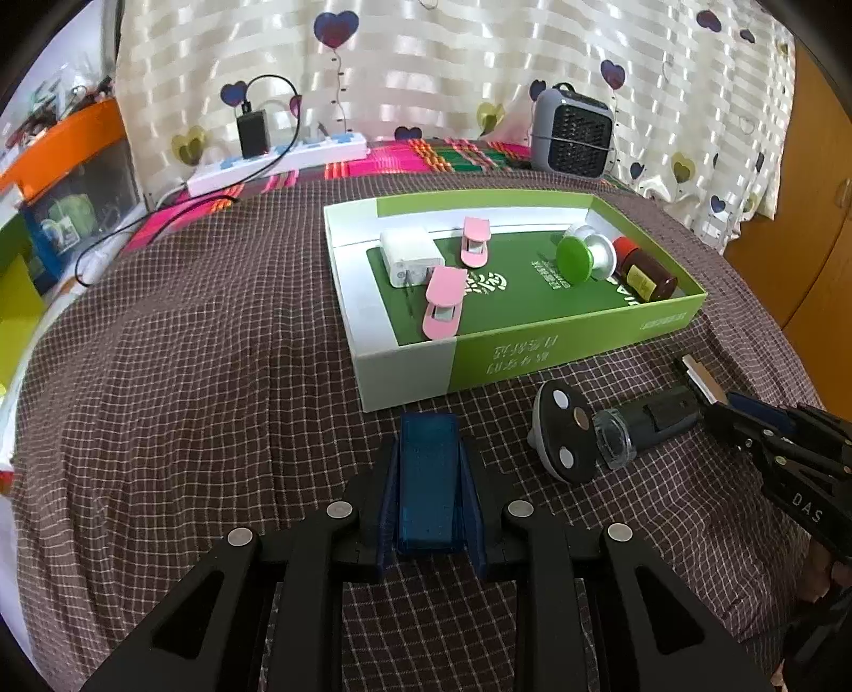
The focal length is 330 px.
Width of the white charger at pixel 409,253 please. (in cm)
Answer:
3.4 centimeters
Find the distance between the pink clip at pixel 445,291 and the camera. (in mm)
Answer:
153 millimeters
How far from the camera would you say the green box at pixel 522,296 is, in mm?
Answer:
194 millimeters
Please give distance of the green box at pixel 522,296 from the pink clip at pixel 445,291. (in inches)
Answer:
2.6 inches
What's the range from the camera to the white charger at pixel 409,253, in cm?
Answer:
18.3 centimeters
